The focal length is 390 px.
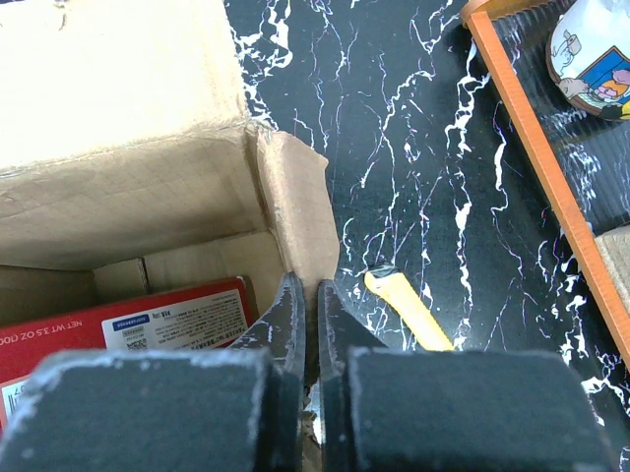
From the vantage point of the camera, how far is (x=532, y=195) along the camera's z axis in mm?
377

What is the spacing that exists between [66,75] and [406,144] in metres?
0.303

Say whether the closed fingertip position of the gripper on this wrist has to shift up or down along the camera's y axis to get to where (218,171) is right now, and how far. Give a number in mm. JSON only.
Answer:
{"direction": "up", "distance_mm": 48}

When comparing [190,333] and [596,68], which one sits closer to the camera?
[190,333]

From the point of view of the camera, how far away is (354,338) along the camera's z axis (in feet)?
0.289

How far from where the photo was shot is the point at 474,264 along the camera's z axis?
1.188ft

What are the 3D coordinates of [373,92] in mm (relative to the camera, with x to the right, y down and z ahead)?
(54, -145, 378)

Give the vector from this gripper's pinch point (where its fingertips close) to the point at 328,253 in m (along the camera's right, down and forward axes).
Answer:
(0.006, -0.014, 0.014)

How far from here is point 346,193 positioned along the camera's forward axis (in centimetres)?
36.1

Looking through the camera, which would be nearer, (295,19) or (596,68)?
(596,68)

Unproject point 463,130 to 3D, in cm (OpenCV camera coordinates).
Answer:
(14.3, -10.9, 38.0)

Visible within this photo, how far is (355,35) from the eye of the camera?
1.264 feet

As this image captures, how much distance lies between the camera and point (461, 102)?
1.261 ft

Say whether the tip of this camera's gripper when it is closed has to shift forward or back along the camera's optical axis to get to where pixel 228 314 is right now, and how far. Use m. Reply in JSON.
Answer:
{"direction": "forward", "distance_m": 0.132}

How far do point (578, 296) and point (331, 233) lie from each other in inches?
12.41

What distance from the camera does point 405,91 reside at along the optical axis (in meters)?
0.381

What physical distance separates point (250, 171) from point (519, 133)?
302 mm

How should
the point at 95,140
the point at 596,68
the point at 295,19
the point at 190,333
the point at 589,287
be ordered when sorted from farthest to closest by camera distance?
the point at 295,19 > the point at 589,287 > the point at 596,68 > the point at 190,333 > the point at 95,140

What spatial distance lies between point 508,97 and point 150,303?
1.167 ft

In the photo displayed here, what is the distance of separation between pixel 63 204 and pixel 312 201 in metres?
0.102

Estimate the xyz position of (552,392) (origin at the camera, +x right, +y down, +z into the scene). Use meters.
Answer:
(0.020, 0.013, 0.032)

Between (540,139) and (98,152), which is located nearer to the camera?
(98,152)

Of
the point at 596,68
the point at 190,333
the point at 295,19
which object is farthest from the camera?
the point at 295,19

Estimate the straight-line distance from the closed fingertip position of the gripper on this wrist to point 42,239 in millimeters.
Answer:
145

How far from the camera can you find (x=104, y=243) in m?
0.231

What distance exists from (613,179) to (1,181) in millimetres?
477

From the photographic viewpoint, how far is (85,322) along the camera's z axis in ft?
0.645
